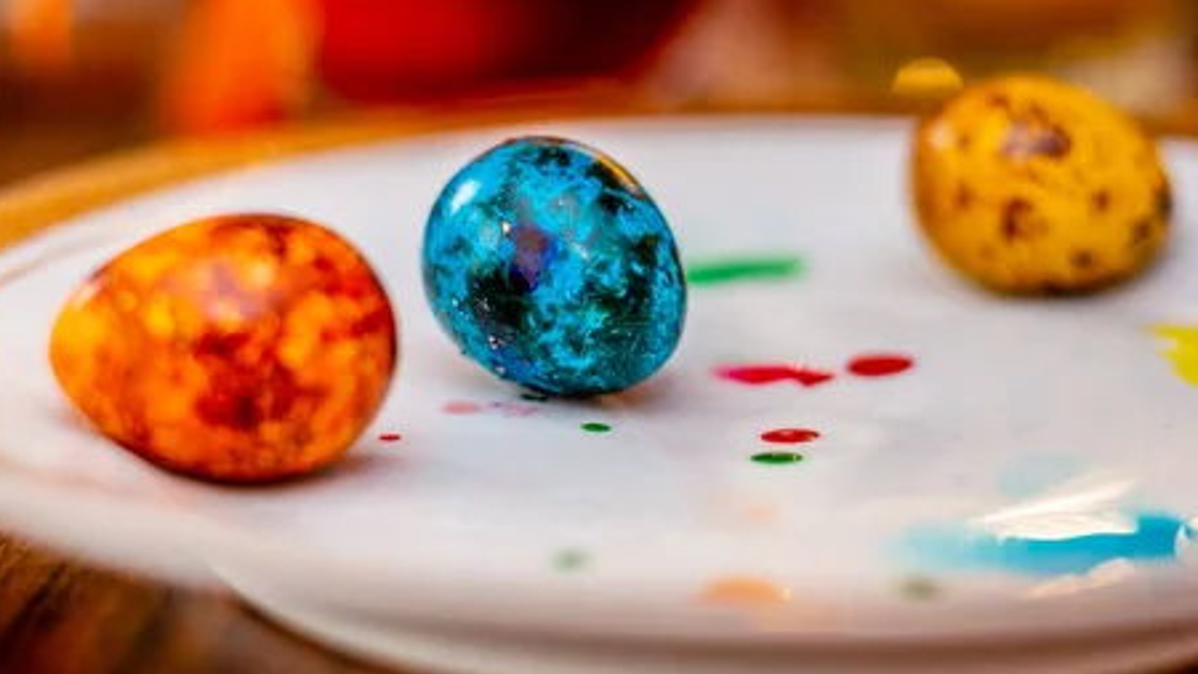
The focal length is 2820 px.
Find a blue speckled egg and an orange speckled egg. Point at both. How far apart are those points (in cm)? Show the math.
Blue speckled egg: pixel (555, 270), depth ≈ 28.7 cm
Orange speckled egg: pixel (230, 347), depth ≈ 26.1 cm
Offset across the image ≈ 3.1 cm
Depth offset = 28.7 - 26.1 = 2.6 cm
Distance = √(offset across the image² + depth offset²) = √(3.1² + 2.6²) = 4.0 cm
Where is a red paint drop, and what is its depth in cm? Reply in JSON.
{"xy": [773, 374], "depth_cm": 29.9}
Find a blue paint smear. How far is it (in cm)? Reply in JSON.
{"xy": [1052, 550], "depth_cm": 23.7}
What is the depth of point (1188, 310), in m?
0.321
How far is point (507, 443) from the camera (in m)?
0.271
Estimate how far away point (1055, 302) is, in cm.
32.7
